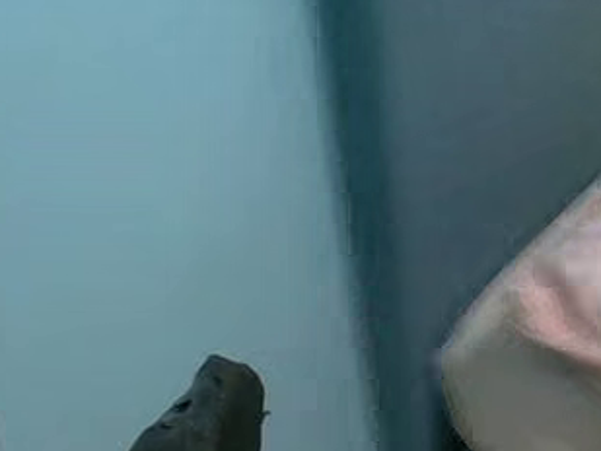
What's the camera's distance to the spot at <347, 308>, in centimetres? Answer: The depth is 92.4 cm.
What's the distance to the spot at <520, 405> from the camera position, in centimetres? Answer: It's roughly 77.0 cm from the lens.
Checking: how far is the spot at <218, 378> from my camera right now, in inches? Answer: Looks like 3.8 in.
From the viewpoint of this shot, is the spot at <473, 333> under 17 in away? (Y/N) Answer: N
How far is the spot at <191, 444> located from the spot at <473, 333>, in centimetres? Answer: approx 78.0 cm
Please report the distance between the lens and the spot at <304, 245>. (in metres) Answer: Maybe 0.861 m.
